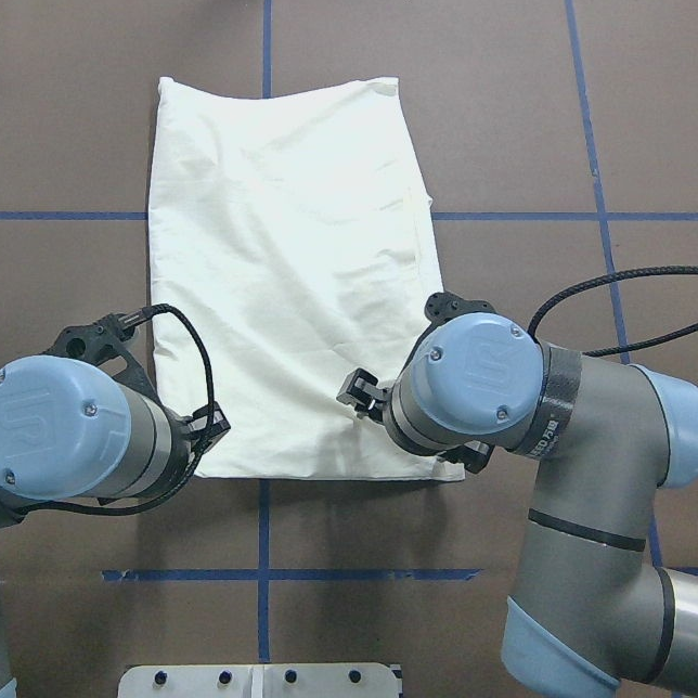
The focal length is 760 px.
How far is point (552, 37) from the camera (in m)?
0.994
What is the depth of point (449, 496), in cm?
78.9
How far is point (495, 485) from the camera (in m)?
0.793
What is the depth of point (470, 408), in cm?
46.9
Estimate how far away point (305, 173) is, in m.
0.905
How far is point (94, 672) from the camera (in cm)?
72.5
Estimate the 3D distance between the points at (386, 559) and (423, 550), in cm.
3.9
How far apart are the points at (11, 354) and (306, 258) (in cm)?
34.4
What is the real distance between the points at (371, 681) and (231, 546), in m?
0.182
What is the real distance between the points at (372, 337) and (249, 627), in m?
0.324
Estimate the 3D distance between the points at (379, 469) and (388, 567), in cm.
9.6
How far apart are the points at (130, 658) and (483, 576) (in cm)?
35.6
